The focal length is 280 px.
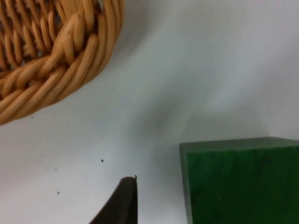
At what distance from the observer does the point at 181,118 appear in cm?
15.7

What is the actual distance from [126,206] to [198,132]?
0.251 feet

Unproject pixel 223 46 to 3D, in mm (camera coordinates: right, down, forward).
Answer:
(41, -40, 157)

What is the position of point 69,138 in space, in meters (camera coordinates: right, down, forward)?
(-0.044, 0.010, 0.159)

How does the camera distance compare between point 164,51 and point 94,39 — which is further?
point 164,51

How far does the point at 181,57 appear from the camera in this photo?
158 millimetres

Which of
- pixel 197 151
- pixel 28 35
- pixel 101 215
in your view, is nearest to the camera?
pixel 101 215

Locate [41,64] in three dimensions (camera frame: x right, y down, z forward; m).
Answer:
(-0.035, -0.019, 0.095)

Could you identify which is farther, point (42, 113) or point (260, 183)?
point (42, 113)

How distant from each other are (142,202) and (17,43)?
10.7 cm

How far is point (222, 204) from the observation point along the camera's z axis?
106mm

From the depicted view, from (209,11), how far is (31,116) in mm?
114

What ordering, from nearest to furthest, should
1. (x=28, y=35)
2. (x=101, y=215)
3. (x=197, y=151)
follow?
(x=101, y=215) → (x=197, y=151) → (x=28, y=35)

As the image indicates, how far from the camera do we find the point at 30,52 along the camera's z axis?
14.9 cm

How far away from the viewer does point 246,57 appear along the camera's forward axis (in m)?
0.156

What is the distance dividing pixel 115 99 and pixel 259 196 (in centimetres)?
8.9

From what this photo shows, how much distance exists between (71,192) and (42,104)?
76mm

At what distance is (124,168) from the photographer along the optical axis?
157mm

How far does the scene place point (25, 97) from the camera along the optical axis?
95mm

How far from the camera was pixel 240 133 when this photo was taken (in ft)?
0.508

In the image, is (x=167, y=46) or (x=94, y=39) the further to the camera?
(x=167, y=46)

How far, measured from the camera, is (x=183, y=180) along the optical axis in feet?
0.466
